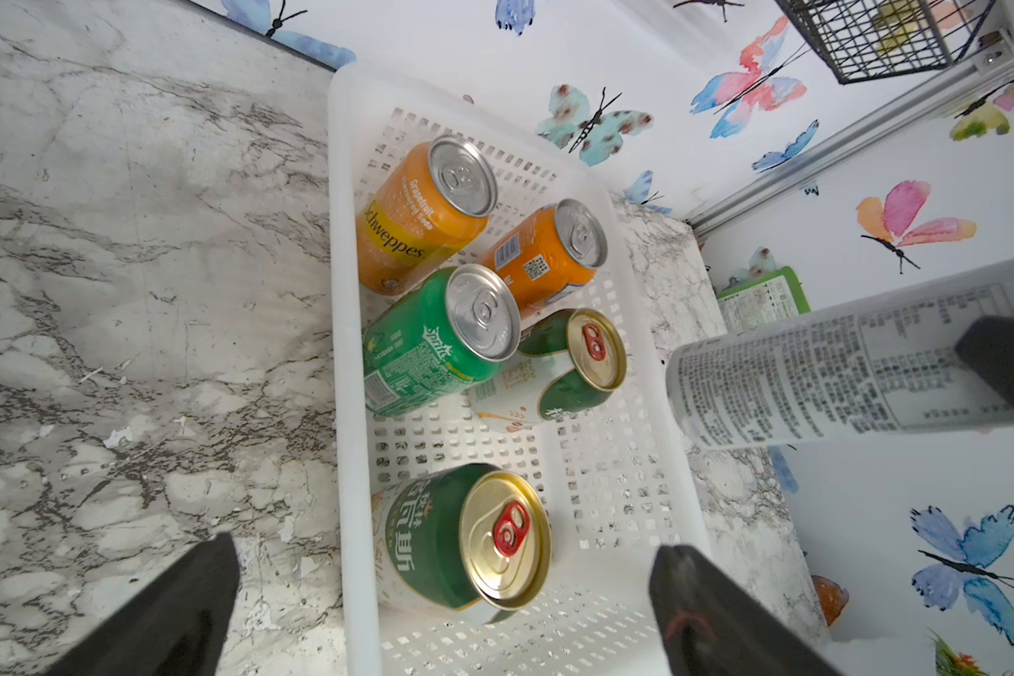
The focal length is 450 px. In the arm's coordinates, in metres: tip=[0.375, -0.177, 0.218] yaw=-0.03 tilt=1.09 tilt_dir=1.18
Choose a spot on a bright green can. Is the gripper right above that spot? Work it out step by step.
Bright green can: at (439, 344)
Going straight down, the gripper lands at: (231, 574)
Offset right in the image ≈ 0.056 m
Offset up in the image ≈ 0.096 m
Image right, in the arm's axes = (cos(yaw), sin(yaw)) = (cos(-0.03), sin(-0.03)) = (1.000, -0.030)
Image up, in the arm's axes = (-sin(yaw), cos(yaw)) = (0.030, 1.000)
Move = offset right * image right + offset up * image up = 0.056 * (1.000, -0.030) + 0.096 * (0.030, 1.000) = (0.059, 0.094) m
New position = tip + move = (0.375, -0.177) + (0.059, 0.094) = (0.434, -0.083) m
Distance to move = sqrt(0.059^2 + 0.094^2) = 0.111 m
Lined up (within 0.02 m)? 0.111 >= 0.02, so no
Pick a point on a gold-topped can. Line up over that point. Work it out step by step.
Gold-topped can: at (461, 523)
Going straight down, the gripper lands at: (231, 574)
Offset right in the image ≈ 0.060 m
Offset up in the image ≈ 0.017 m
Image right, in the arm's axes = (cos(yaw), sin(yaw)) = (cos(-0.03), sin(-0.03)) = (1.000, -0.030)
Image up, in the arm's axes = (-sin(yaw), cos(yaw)) = (0.030, 1.000)
Move = offset right * image right + offset up * image up = 0.060 * (1.000, -0.030) + 0.017 * (0.030, 1.000) = (0.061, 0.015) m
New position = tip + move = (0.375, -0.177) + (0.061, 0.015) = (0.436, -0.162) m
Distance to move = sqrt(0.061^2 + 0.015^2) = 0.063 m
Lined up before moving (within 0.02 m)? 0.063 >= 0.02, so no
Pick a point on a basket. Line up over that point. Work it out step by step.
Basket: at (604, 464)
Going straight down, the gripper lands at: (231, 574)
Offset right in the image ≈ 0.250 m
Offset up in the image ≈ 0.072 m
Image right, in the arm's axes = (cos(yaw), sin(yaw)) = (cos(-0.03), sin(-0.03)) = (1.000, -0.030)
Image up, in the arm's axes = (-sin(yaw), cos(yaw)) = (0.030, 1.000)
Move = offset right * image right + offset up * image up = 0.250 * (1.000, -0.030) + 0.072 * (0.030, 1.000) = (0.252, 0.065) m
New position = tip + move = (0.375, -0.177) + (0.252, 0.065) = (0.627, -0.112) m
Distance to move = sqrt(0.252^2 + 0.065^2) = 0.260 m
Lined up before moving (within 0.02 m)? 0.260 >= 0.02, so no
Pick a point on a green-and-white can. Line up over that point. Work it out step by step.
Green-and-white can: at (564, 372)
Going straight down, the gripper lands at: (231, 574)
Offset right in the image ≈ 0.147 m
Offset up in the image ≈ 0.101 m
Image right, in the arm's axes = (cos(yaw), sin(yaw)) = (cos(-0.03), sin(-0.03)) = (1.000, -0.030)
Image up, in the arm's axes = (-sin(yaw), cos(yaw)) = (0.030, 1.000)
Move = offset right * image right + offset up * image up = 0.147 * (1.000, -0.030) + 0.101 * (0.030, 1.000) = (0.150, 0.097) m
New position = tip + move = (0.375, -0.177) + (0.150, 0.097) = (0.525, -0.080) m
Distance to move = sqrt(0.150^2 + 0.097^2) = 0.179 m
Lined up before moving (within 0.02 m)? 0.179 >= 0.02, so no
